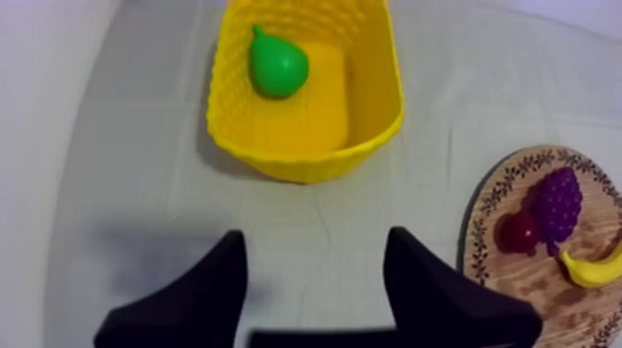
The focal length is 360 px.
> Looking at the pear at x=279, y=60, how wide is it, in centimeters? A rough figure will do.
Roughly 7 cm.
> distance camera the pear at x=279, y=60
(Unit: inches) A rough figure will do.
About 16 in from the camera.
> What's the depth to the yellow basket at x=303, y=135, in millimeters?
Somewhere near 446 mm.
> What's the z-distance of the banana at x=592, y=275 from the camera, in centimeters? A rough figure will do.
Maybe 35 cm.
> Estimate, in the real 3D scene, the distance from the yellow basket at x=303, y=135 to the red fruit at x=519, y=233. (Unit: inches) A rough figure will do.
Around 12 in, point to point.
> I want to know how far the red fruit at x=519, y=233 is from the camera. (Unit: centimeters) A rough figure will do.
Estimated at 37 cm.
